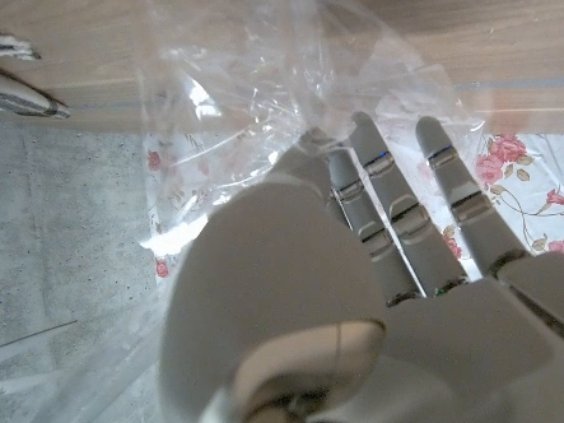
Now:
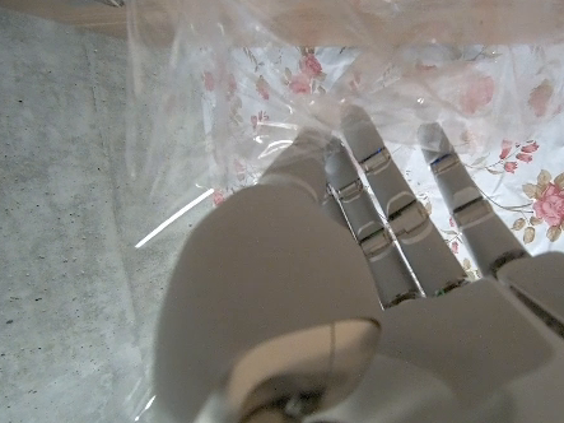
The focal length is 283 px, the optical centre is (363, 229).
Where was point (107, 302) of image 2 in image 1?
[27, 394]
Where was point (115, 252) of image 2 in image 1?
[40, 336]
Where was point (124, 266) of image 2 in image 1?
[50, 351]
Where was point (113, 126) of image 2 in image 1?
[49, 208]
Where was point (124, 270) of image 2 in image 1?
[50, 355]
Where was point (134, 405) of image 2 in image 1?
out of view
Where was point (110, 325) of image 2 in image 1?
[28, 421]
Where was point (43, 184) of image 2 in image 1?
out of view
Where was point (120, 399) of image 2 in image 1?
out of view
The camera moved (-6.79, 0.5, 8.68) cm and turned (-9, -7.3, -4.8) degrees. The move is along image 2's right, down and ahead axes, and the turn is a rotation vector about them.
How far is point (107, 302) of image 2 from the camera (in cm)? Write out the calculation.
Match in image 1: (27, 394)
Lens distortion: small, but non-square pixels can throw off triangulation
Depth by eye: about 80.1 cm
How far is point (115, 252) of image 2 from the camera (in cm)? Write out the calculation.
Match in image 1: (40, 336)
Lens distortion: small, but non-square pixels can throw off triangulation
Depth by eye: about 78.9 cm
